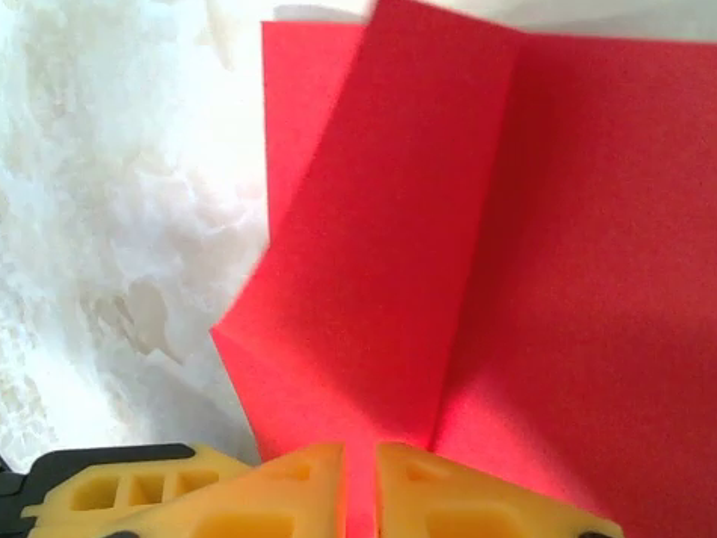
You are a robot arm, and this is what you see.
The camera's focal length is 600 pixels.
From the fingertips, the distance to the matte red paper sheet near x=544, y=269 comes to 42 millimetres.
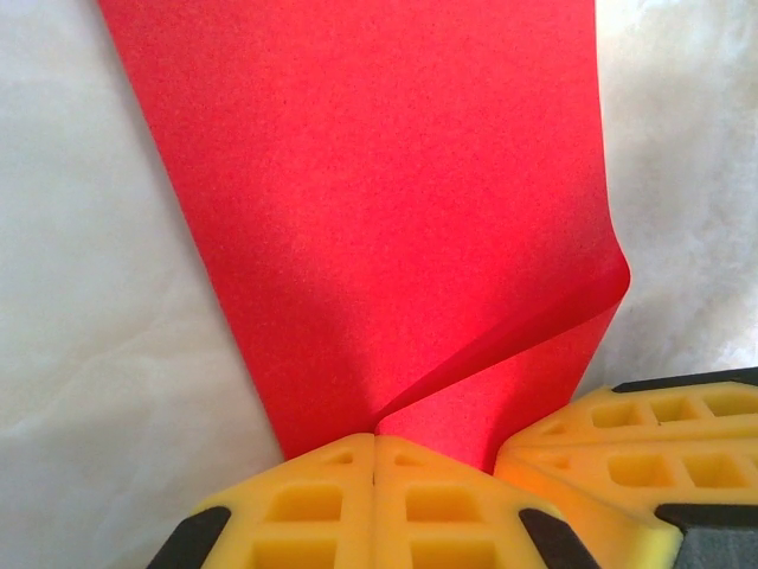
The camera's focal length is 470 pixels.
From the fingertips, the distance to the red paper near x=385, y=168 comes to 56 millimetres.
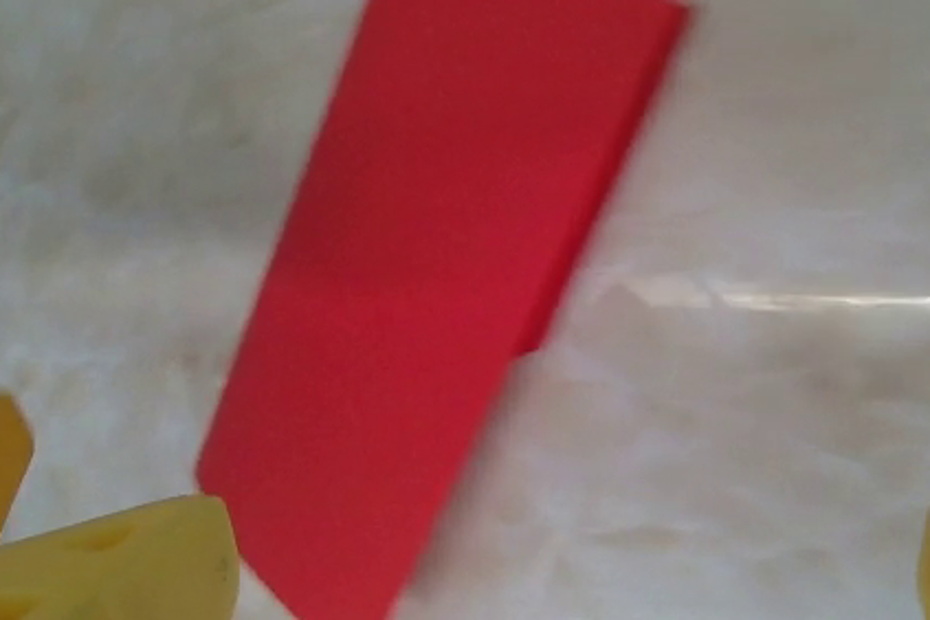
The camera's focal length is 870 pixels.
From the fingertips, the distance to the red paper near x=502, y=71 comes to 159 millimetres.
